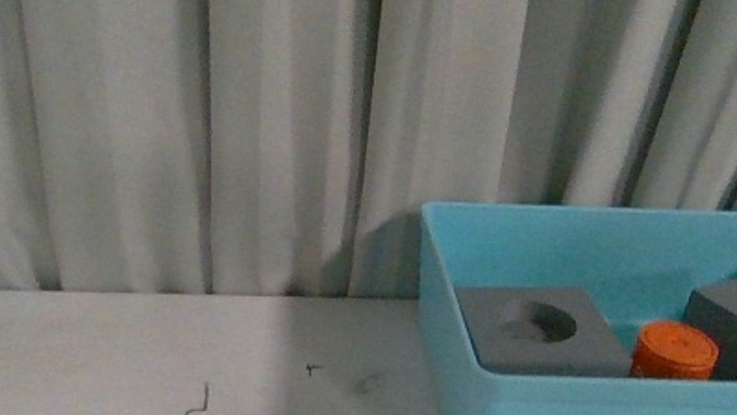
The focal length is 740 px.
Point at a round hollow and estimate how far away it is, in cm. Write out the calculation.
Location: (526, 321)
Opposite edges: (503, 318), (576, 325)
Apparent size = sqrt((576 - 503)^2 + (325 - 318)^2) = 73 px
True size ≈ 4.6 cm
Depth = focal length * true size / apparent size = 740 * 4.6 / 73 = 46.6 cm
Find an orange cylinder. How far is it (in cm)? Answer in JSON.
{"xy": [671, 349], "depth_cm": 44.8}
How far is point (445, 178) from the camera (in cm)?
58.1
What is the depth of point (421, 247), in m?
0.622
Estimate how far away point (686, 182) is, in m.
0.585
